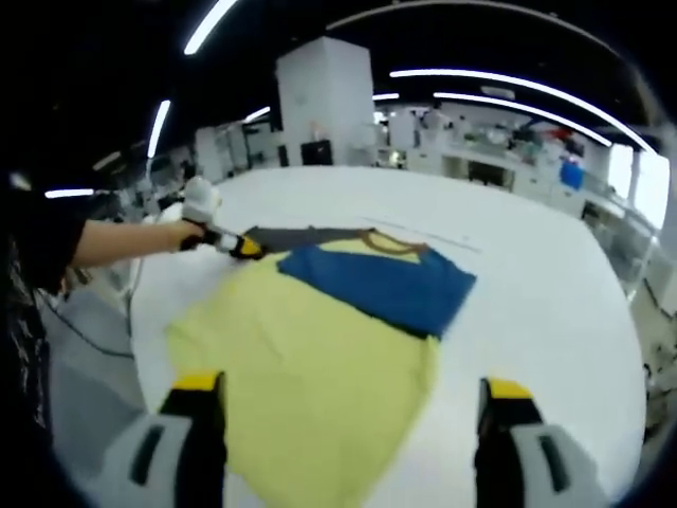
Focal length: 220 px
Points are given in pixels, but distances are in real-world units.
[INFO] dist pixel (319, 102) to pixel (201, 126): 3.88 m
[INFO] 3D distance between pixel (446, 273) and pixel (306, 104): 3.11 m
[INFO] camera depth of pixel (410, 360): 0.22 m
[INFO] depth of pixel (306, 104): 2.34 m
[INFO] distance from camera to pixel (446, 273): 0.32 m
